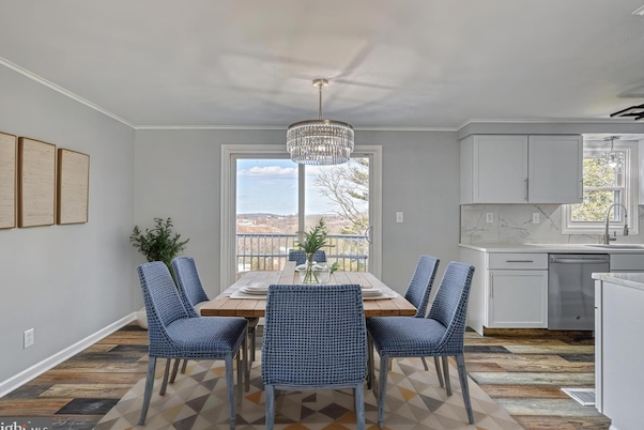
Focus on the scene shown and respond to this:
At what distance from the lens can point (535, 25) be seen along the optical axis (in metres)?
2.13

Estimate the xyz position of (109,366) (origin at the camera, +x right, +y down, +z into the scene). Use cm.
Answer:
(-170, 121, 324)

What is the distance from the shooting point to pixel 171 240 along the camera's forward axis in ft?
14.7

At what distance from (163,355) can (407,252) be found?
9.97 ft

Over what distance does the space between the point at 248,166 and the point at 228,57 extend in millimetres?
2226

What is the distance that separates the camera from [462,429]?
2353mm

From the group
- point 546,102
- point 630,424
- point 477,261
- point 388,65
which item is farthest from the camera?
point 477,261

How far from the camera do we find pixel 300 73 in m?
2.86

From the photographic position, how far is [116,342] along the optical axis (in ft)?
12.6

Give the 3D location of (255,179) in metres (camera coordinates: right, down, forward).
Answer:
(-0.78, -0.42, 4.73)

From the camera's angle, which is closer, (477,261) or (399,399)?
(399,399)

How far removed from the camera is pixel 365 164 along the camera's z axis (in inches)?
186

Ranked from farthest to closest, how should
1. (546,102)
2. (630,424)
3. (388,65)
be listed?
(546,102), (388,65), (630,424)

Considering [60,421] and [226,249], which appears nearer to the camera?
[60,421]

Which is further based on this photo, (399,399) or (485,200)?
(485,200)

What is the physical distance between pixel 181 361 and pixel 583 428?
280 centimetres

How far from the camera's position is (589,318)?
13.4 ft

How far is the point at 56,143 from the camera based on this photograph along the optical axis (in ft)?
10.8

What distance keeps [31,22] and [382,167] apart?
341cm

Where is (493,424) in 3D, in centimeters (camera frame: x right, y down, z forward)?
(102, 125, 242)

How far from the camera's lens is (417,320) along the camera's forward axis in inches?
110

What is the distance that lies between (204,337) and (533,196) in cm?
369

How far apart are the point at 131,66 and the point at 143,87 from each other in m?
0.46
